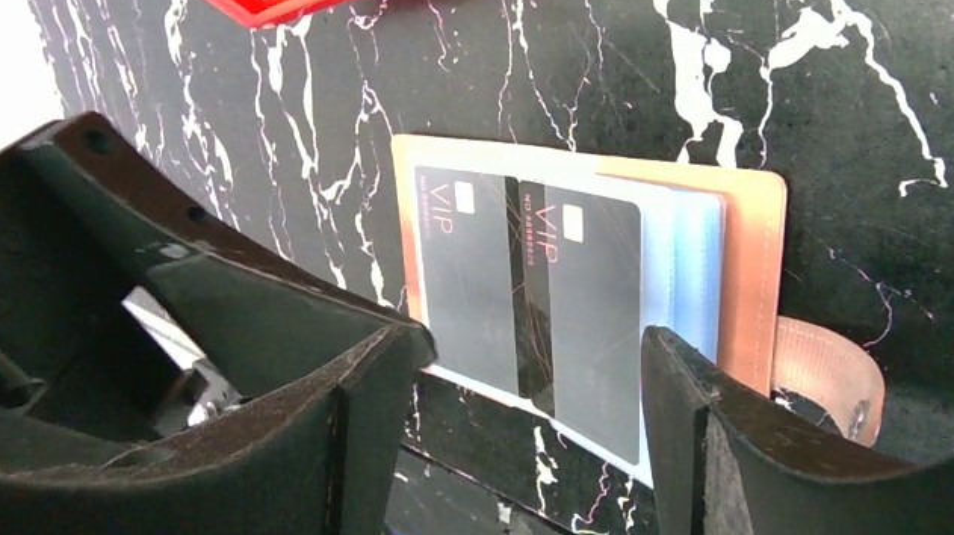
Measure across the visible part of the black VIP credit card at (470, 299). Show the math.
Physical span ≈ 8.3 cm
Edge pixels: (462, 171), (476, 379)
Span in the image = √((476 − 462)² + (379 − 171)²) = 208 px
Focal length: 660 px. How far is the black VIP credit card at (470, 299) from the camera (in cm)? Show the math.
Distance from the camera = focal length × physical span / span in the image = 660 × 8.3 / 208 = 26.3 cm
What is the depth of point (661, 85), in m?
0.187
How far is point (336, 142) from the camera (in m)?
0.296
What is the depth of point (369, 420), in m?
0.115
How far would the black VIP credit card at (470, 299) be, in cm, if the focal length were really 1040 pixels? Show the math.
Distance from the camera = focal length × physical span / span in the image = 1040 × 8.3 / 208 = 41.5 cm
